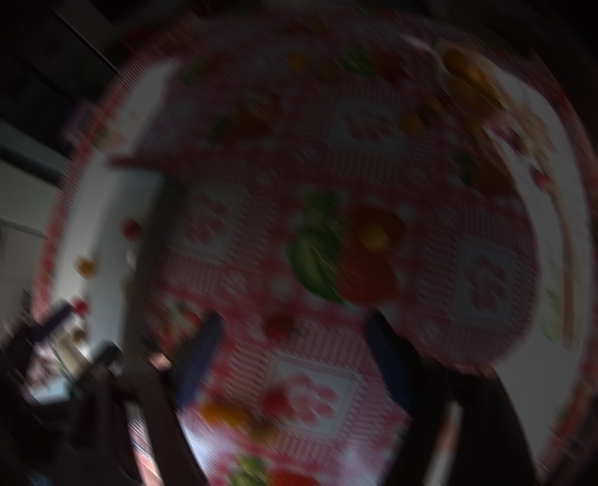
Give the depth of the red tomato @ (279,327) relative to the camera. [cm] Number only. 14.8
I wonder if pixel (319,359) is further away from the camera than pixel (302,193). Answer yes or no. No
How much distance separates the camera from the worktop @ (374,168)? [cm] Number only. 17.2
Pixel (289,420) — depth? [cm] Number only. 15.0
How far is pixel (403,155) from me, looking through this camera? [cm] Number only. 16.8
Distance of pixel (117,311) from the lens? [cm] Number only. 19.5
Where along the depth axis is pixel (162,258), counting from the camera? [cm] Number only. 19.6
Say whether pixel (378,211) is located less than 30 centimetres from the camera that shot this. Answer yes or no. Yes
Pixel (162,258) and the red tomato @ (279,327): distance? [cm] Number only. 13.3
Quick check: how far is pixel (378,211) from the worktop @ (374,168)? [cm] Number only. 3.8
